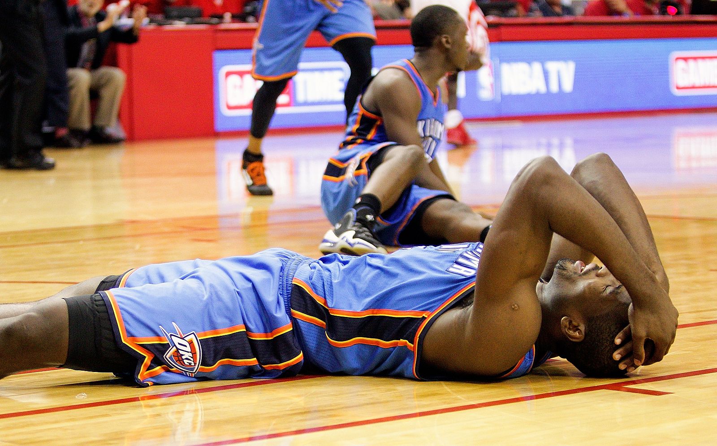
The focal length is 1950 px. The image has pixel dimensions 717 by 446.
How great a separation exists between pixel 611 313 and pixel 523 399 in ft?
0.85

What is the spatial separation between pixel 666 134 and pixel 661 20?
5393 millimetres

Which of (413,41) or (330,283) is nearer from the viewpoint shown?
(330,283)

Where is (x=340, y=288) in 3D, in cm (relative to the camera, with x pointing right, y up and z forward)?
(-4, -13, 391)

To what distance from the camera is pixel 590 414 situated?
10.4ft

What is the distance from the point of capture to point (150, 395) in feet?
11.8

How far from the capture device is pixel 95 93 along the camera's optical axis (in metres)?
17.3

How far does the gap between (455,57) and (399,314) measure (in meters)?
3.86

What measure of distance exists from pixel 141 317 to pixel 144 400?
0.71 feet

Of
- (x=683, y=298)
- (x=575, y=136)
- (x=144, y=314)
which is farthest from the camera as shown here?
(x=575, y=136)

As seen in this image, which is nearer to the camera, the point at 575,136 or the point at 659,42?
the point at 575,136

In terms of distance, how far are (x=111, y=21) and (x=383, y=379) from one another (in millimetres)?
13499

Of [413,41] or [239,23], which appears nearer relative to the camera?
[413,41]

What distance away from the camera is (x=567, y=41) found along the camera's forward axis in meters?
20.9

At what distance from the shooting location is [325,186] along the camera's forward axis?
741 centimetres

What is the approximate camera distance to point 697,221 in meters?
7.75

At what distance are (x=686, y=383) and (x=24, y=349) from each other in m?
1.20

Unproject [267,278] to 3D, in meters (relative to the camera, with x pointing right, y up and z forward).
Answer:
(-0.18, -0.11, 3.92)

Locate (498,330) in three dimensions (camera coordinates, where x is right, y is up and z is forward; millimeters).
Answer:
(251, -193, 3500)

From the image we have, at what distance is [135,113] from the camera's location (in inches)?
706

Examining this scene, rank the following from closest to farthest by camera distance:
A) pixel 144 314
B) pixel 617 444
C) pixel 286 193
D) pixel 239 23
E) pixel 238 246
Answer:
pixel 617 444 < pixel 144 314 < pixel 238 246 < pixel 286 193 < pixel 239 23

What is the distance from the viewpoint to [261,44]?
395 inches

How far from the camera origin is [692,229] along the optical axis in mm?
7359
